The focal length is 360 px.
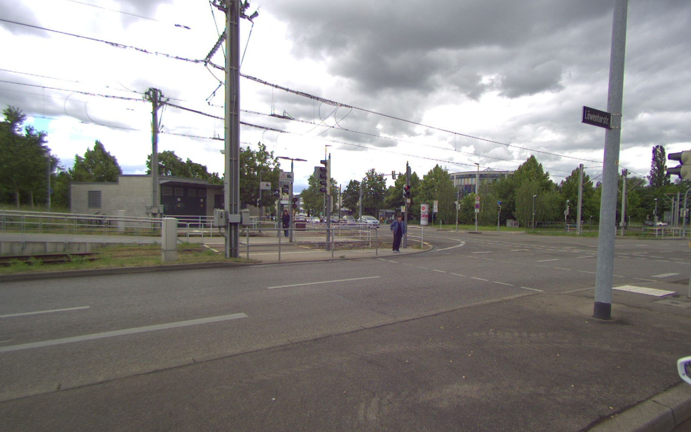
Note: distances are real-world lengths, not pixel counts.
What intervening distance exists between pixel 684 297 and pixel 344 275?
264 inches

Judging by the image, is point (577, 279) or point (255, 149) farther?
point (255, 149)

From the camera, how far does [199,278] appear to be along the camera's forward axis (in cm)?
790

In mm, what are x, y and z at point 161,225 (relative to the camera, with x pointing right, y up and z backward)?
(-5217, -263, -10201)

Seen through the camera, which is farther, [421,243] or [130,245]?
[421,243]

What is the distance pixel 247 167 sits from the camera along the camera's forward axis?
1211 inches

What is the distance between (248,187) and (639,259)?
99.3 feet

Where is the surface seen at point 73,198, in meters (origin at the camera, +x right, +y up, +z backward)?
(-21.77, 1.37, -28.91)

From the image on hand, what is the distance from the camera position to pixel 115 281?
7.45 metres

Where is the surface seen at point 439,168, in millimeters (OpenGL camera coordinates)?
(16394, 8023, -62773)

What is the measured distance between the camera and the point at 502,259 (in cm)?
1265

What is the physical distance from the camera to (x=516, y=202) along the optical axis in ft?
181

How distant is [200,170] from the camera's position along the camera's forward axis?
59.2m

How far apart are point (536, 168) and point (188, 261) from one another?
69.1 m

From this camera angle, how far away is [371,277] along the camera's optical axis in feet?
28.0

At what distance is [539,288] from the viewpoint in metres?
7.63

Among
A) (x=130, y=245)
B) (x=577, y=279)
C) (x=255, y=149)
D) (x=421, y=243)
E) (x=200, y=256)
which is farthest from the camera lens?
(x=255, y=149)

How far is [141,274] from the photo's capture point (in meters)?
8.38

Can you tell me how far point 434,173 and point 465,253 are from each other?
63.0m

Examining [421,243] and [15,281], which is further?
[421,243]

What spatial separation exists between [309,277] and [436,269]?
142 inches

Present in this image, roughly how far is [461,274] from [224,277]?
5779 mm

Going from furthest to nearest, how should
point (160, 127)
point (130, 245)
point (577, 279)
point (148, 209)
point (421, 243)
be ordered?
point (148, 209) > point (160, 127) > point (421, 243) > point (130, 245) > point (577, 279)
